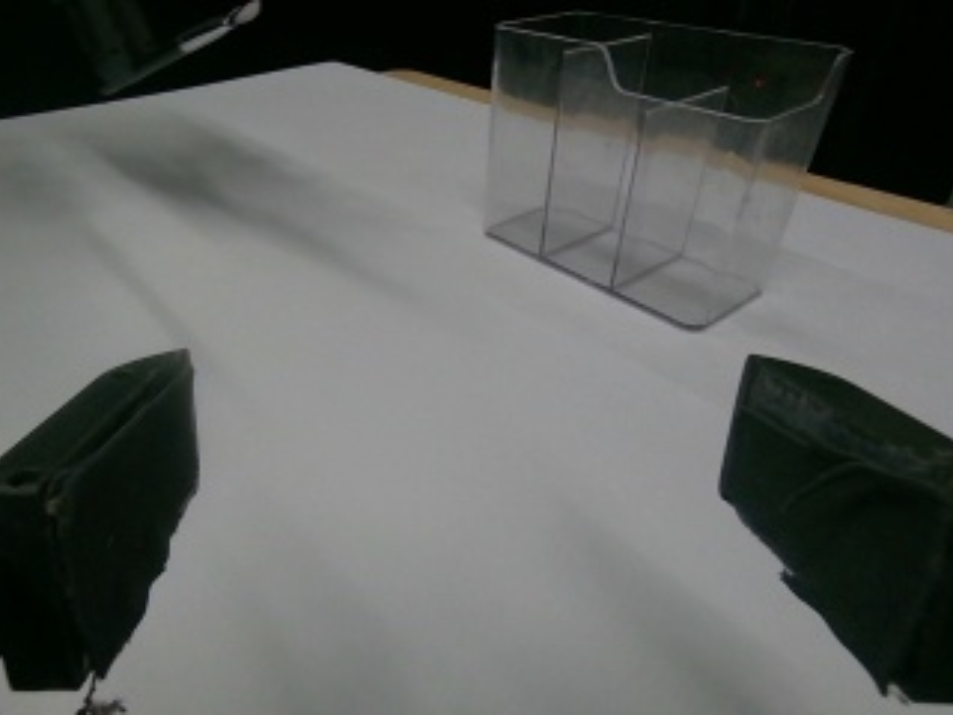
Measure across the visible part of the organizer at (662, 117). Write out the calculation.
Actual span: about 13.2 cm
Edges: (489, 149), (796, 191)
Span in pixels = sqrt((796 - 489)^2 + (191 - 149)^2) = 310 px
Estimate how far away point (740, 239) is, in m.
0.246
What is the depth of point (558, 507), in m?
0.192
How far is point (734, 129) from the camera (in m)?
0.223
